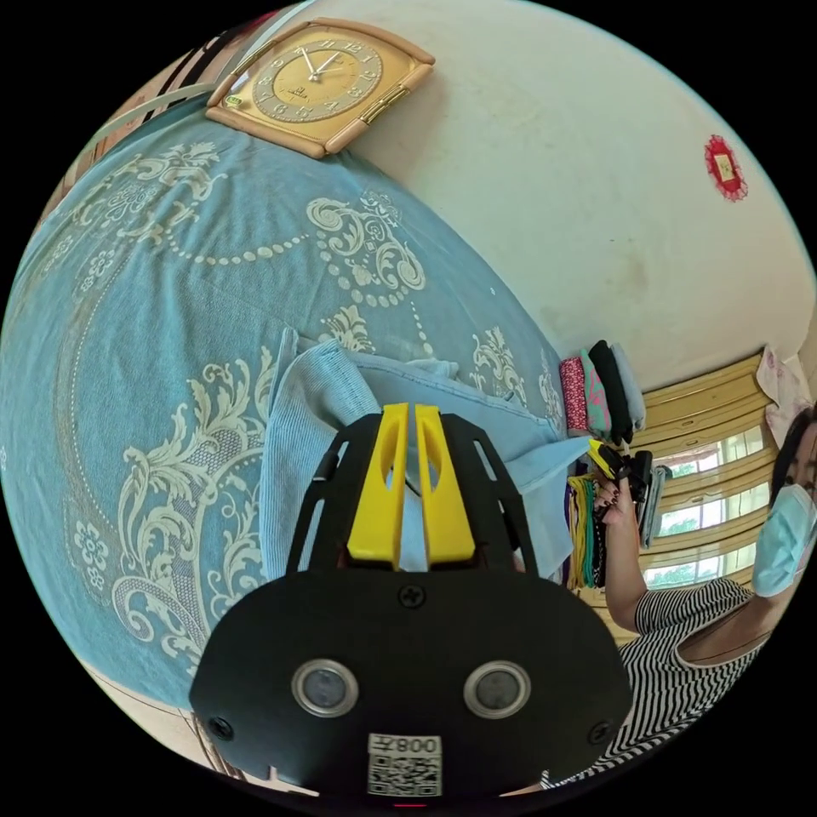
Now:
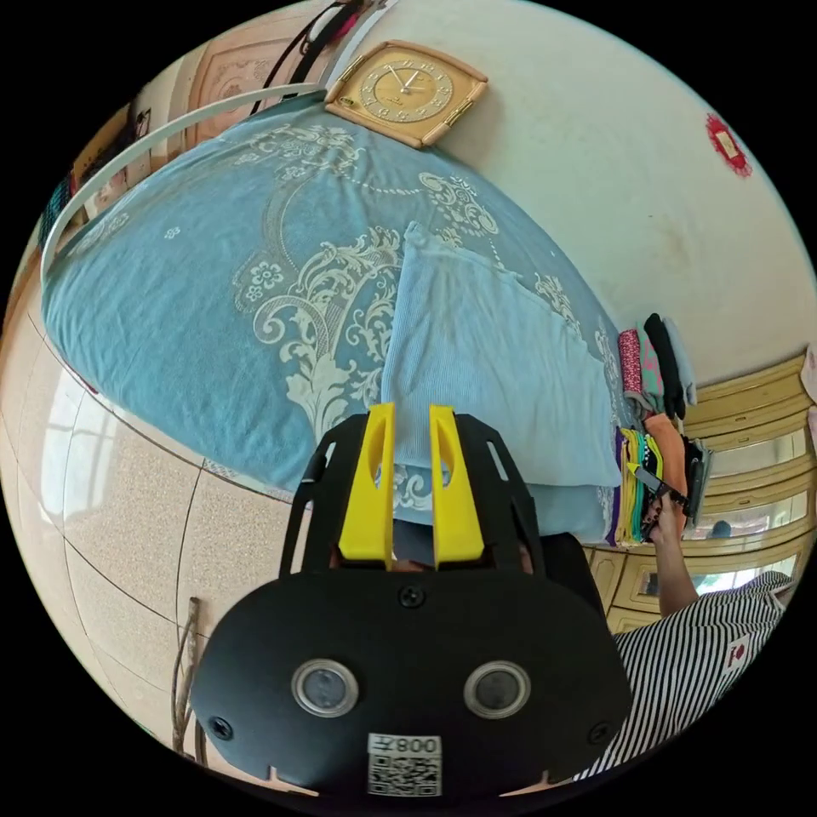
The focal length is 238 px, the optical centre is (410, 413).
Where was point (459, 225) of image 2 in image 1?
[365, 292]
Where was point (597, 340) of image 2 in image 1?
[540, 388]
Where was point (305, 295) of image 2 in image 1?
[142, 572]
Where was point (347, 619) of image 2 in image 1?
on the gripper
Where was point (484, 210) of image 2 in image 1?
[407, 250]
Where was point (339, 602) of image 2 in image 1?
on the gripper
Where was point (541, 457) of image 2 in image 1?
hidden
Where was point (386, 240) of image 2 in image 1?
[225, 395]
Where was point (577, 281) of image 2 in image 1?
[519, 317]
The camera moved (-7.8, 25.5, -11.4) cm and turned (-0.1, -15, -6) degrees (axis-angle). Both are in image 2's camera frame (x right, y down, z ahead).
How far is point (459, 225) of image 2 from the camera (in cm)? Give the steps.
In image 1: (365, 292)
Lens distortion: too large to triangulate
Depth by eye ≈ 44.6 cm
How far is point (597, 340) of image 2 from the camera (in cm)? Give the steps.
In image 1: (540, 388)
Lens distortion: too large to triangulate
Depth by eye ≈ 74.4 cm
